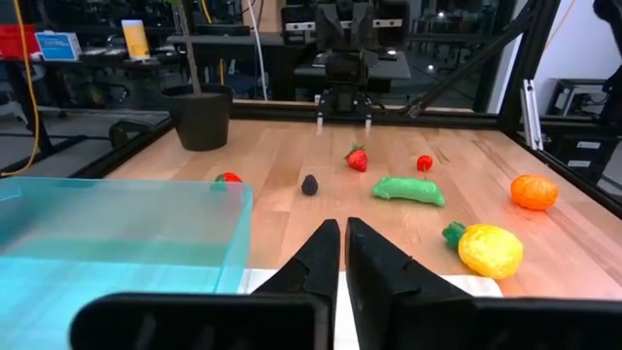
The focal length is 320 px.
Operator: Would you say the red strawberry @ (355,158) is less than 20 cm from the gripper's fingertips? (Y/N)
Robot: N
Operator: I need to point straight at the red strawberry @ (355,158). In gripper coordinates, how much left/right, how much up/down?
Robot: right: 5.4 cm; down: 8.8 cm
